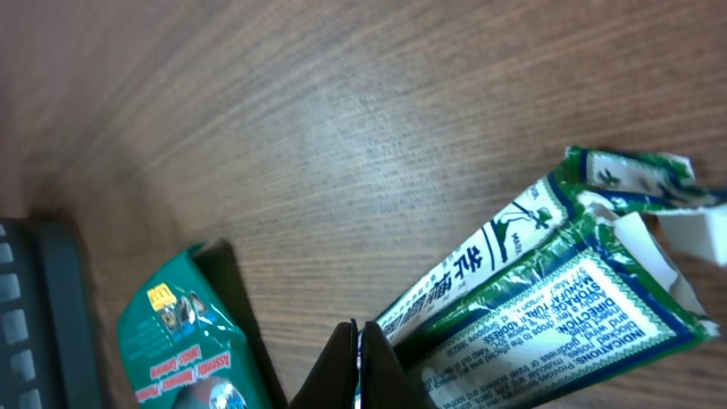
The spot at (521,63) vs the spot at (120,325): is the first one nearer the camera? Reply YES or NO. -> YES
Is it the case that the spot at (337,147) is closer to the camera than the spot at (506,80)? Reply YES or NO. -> NO
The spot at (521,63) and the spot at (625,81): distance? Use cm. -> 2.4cm
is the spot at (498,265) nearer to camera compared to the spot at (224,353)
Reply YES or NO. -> YES
